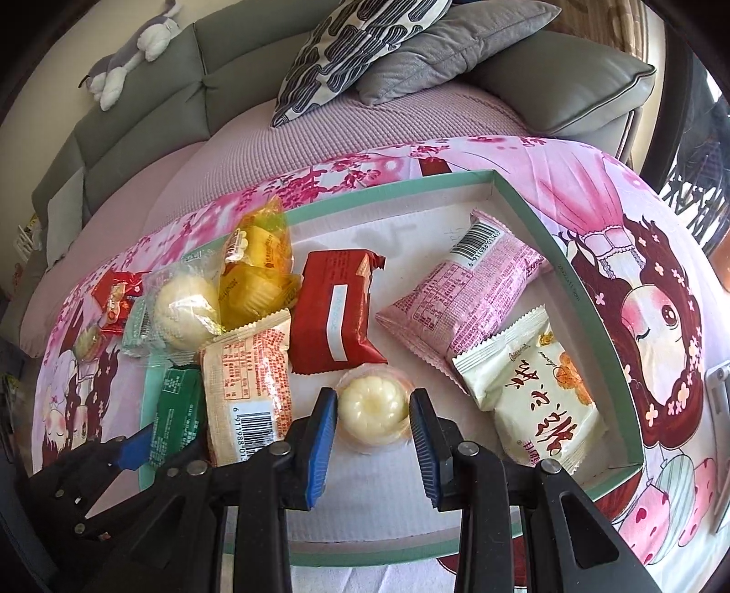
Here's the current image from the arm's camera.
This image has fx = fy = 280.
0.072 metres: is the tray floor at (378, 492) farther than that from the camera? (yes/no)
yes
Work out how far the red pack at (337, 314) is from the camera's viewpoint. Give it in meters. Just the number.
0.151
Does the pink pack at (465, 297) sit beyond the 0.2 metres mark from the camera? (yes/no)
no
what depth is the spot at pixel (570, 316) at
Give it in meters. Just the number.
0.139
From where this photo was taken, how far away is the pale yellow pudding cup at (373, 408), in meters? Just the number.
0.112
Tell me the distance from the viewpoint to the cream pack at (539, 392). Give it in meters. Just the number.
0.114
